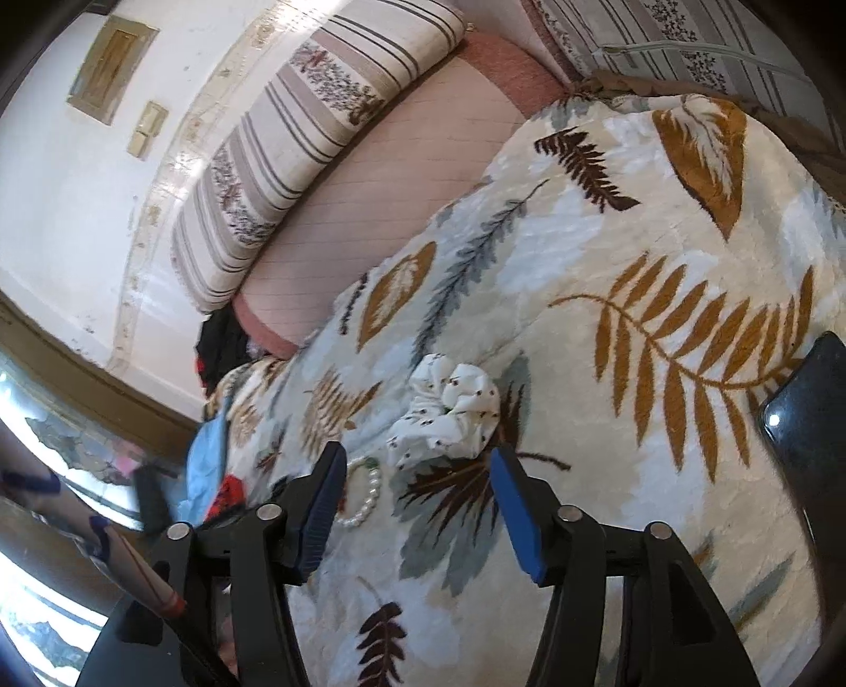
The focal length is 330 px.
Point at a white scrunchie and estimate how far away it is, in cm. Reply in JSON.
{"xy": [450, 418], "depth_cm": 19.5}
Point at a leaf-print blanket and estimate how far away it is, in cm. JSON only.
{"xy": [641, 266], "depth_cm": 17.3}
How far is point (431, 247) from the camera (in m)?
0.405
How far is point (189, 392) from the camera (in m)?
1.243
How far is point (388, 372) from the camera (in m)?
0.338
